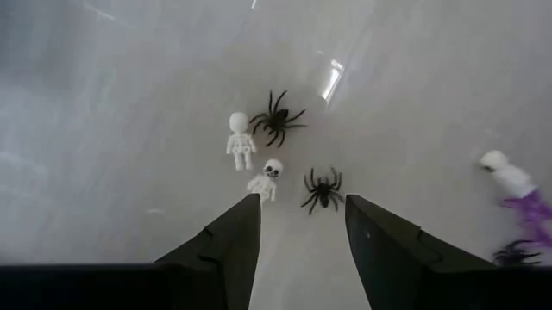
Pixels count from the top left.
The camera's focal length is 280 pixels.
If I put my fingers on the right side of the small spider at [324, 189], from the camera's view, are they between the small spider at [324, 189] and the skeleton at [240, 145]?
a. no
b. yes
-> a.
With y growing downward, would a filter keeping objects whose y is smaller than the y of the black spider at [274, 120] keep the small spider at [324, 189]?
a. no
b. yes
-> a.
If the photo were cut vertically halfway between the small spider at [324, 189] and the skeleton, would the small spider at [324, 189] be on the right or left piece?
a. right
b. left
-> a.
